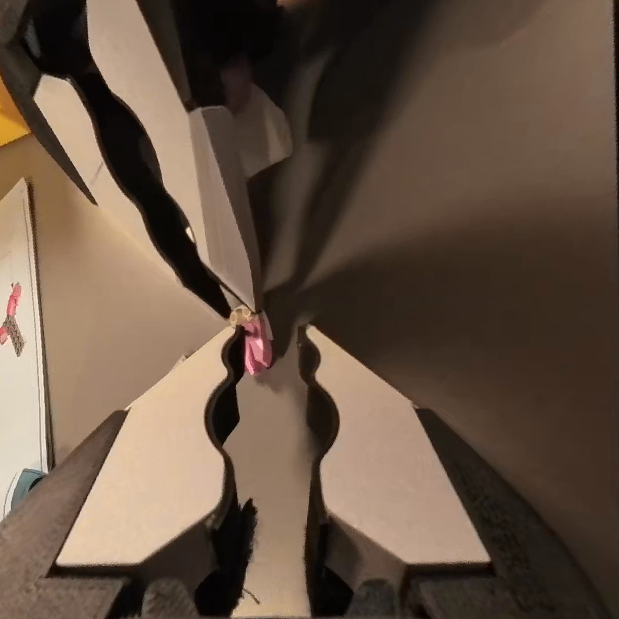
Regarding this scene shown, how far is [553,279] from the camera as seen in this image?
127 mm

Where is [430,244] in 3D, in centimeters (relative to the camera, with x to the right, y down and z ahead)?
(3.9, -2.0, 14.6)

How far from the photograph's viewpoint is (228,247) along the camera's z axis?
0.451 ft

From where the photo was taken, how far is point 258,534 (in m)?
0.140

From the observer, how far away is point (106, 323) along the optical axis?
206 mm

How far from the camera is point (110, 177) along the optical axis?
0.482 feet

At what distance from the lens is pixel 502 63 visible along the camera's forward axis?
15.4 centimetres

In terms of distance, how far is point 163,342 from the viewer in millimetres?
186

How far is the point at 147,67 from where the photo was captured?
12.0 centimetres

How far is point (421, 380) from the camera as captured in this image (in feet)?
0.438

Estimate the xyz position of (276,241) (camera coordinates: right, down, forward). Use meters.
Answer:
(-0.015, -0.026, 0.174)
